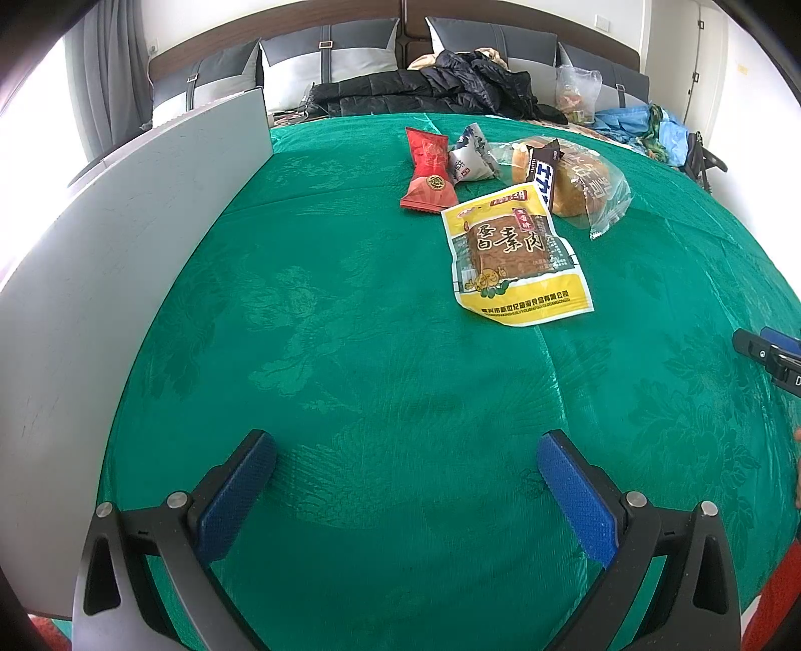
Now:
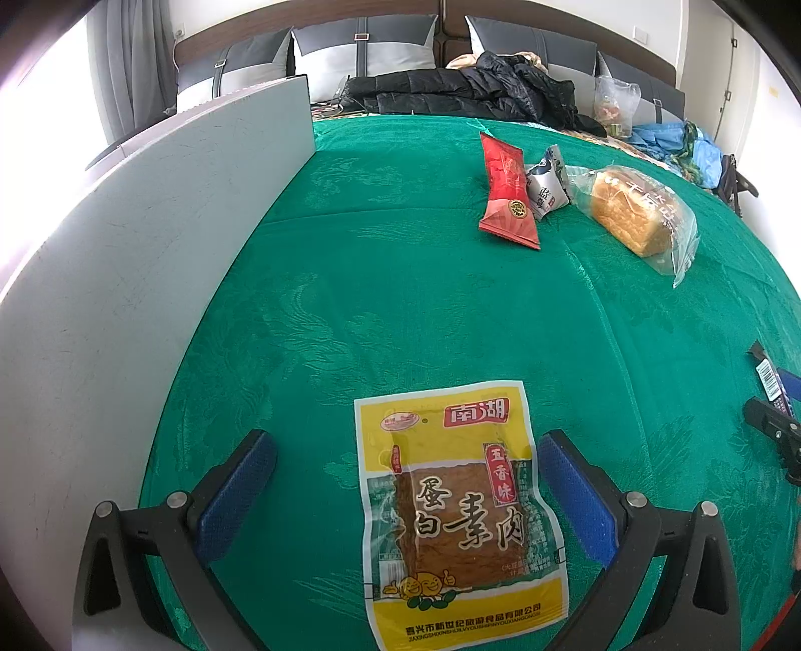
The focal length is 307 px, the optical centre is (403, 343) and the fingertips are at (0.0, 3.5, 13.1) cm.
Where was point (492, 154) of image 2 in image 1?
[415, 142]
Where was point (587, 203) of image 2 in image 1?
[509, 173]
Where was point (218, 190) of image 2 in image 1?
[184, 187]
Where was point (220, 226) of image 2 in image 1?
[186, 215]
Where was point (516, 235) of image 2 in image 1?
[437, 205]
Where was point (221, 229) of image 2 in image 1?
[187, 217]
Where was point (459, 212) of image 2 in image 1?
[385, 188]
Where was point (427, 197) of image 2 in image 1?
[359, 180]
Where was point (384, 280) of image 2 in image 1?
[310, 242]
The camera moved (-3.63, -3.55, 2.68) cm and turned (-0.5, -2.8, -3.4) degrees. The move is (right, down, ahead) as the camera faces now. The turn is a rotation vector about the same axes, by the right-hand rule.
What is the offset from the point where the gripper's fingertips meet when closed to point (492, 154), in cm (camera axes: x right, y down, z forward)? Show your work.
Match in image 1: (415, 142)
Lens distortion: too large to triangulate
Estimated depth ≈ 19.9 cm
Right of the camera ≈ 6.9 cm
Down from the camera ≈ -14.6 cm
Offset = (right, down, depth) - fingertips = (6.9, -14.6, 19.9) - (0.0, 3.5, 13.1) = (6.9, -18.1, 6.8) cm
Would closing now pinch that exact spot? no
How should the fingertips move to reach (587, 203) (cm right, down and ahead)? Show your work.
Match in image 1: (509, 173)
Lens distortion: too large to triangulate
Estimated depth ≈ 20.2 cm
Right of the camera ≈ 15.2 cm
Down from the camera ≈ -11.6 cm
Offset = (right, down, depth) - fingertips = (15.2, -11.6, 20.2) - (0.0, 3.5, 13.1) = (15.2, -15.1, 7.1) cm
Would closing now pinch that exact spot? no
